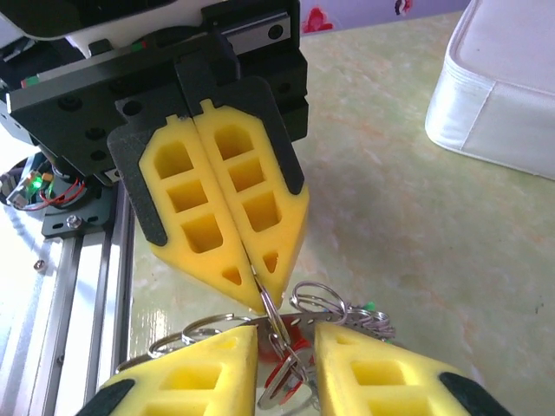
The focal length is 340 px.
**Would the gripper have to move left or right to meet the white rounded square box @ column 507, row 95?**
Right for the white rounded square box @ column 507, row 95.

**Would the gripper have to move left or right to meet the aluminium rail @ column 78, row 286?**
Left for the aluminium rail @ column 78, row 286.

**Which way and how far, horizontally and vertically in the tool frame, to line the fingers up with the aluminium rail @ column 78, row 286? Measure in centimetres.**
Move the gripper 19 cm left and 12 cm down.

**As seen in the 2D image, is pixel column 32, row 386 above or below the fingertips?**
In the 2D image, pixel column 32, row 386 is below the fingertips.

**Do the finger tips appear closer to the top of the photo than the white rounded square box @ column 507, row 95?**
No.

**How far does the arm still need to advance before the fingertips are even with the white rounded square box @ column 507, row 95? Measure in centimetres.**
About 26 cm.

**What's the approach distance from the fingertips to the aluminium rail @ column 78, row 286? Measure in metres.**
Roughly 0.18 m ahead of the tips.

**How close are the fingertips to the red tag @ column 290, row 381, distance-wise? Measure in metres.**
roughly 0.03 m

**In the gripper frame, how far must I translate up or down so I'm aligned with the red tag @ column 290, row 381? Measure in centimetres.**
The TCP, moving up or down in gripper coordinates to center on the red tag @ column 290, row 381, needs to go 3 cm down.

